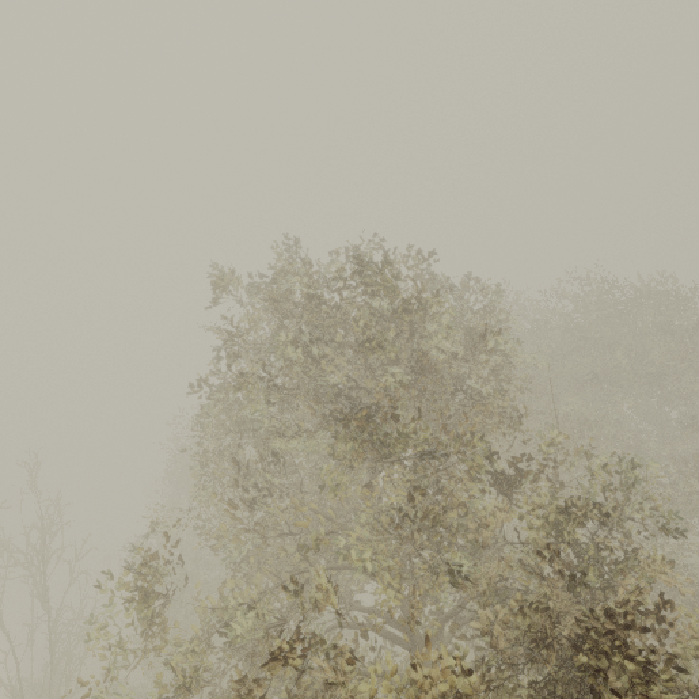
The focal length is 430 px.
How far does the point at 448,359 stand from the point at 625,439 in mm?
12424

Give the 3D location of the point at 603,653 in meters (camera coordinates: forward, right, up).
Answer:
(4.64, 2.71, -3.23)

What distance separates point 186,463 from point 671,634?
22.0 meters

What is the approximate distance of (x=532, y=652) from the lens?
4.87 m

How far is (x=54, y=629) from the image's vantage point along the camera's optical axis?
1614 centimetres

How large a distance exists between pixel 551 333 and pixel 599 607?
54.8ft

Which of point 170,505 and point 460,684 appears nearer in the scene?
point 460,684

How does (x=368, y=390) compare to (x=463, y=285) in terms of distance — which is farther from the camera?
(x=463, y=285)

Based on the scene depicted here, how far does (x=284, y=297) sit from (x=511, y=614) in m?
5.99

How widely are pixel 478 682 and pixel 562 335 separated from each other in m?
16.3

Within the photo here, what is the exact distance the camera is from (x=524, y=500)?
240 inches

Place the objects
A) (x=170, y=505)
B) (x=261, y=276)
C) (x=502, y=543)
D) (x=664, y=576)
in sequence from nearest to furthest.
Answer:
(x=664, y=576) < (x=502, y=543) < (x=261, y=276) < (x=170, y=505)

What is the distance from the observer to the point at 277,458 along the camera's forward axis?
746 centimetres

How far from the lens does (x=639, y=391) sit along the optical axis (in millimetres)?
16930

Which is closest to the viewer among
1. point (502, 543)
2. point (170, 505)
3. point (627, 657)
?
point (627, 657)

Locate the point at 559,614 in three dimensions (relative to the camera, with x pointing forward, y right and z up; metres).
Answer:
(6.52, 3.16, -3.94)

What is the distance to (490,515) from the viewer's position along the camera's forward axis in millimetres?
6444

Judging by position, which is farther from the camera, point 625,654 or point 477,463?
point 477,463

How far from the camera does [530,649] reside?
538 centimetres

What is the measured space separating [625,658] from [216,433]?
8.98 meters

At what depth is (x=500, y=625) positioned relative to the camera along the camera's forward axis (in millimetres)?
5072
